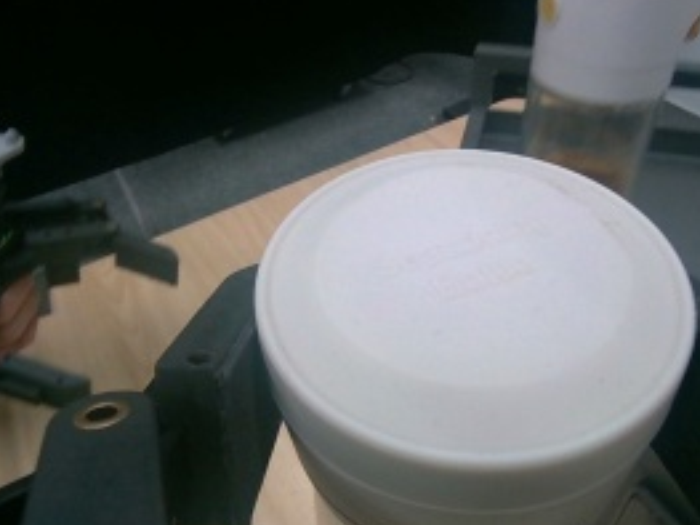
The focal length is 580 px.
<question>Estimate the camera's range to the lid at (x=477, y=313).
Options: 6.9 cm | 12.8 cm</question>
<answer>6.9 cm</answer>
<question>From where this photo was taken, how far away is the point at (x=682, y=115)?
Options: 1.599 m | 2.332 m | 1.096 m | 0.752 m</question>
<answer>1.599 m</answer>
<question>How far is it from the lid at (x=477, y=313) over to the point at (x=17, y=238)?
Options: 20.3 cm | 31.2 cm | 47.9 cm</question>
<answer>31.2 cm</answer>
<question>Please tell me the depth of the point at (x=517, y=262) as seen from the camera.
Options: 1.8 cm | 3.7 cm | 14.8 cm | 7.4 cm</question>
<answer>7.4 cm</answer>
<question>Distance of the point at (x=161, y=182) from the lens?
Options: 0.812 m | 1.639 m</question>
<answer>1.639 m</answer>
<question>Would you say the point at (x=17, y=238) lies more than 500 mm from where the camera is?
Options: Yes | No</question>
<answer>No</answer>
